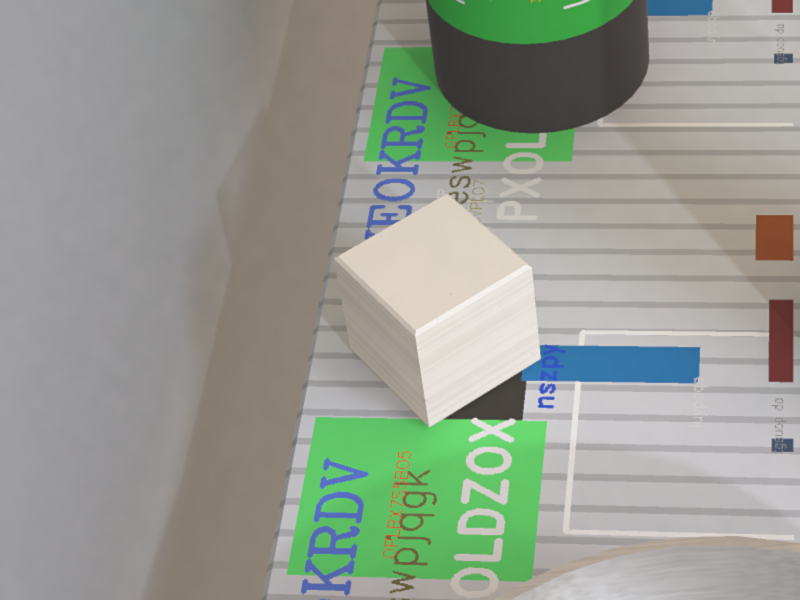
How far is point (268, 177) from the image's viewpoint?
862mm

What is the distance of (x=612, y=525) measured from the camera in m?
0.66

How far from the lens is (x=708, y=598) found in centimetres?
59.4

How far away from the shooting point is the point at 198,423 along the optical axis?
75.9 cm

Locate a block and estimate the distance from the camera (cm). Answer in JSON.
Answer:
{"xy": [439, 308], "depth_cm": 66.5}

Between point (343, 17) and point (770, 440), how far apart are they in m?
0.40

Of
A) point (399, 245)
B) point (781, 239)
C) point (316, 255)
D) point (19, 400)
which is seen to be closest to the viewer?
point (19, 400)

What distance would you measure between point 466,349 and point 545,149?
11.8 centimetres

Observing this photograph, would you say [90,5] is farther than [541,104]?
No

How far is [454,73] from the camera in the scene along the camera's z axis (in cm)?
77.6

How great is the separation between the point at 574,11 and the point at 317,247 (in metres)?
0.25

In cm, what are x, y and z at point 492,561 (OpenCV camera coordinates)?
(2.7, 7.5, 65.2)

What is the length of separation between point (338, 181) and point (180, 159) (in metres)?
0.27

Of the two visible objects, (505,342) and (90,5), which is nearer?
(90,5)

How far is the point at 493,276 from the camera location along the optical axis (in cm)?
67.2

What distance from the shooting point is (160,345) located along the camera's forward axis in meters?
0.71

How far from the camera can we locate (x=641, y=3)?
0.77m

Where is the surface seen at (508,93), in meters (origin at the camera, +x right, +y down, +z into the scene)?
(0.037, -0.070, 0.766)
